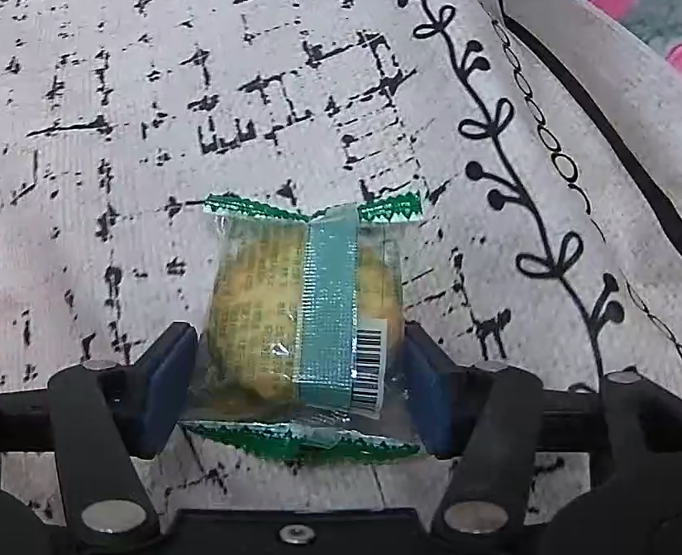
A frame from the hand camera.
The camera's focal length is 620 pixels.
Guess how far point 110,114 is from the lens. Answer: approx. 8.3 in
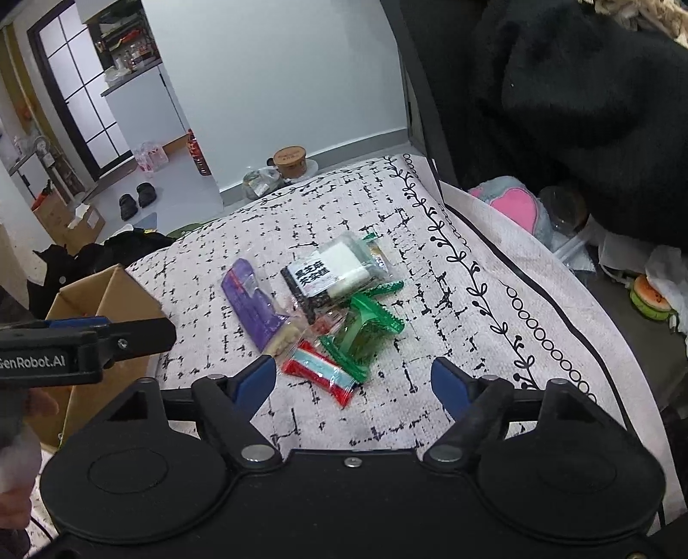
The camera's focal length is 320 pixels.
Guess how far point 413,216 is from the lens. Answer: approx. 13.0 in
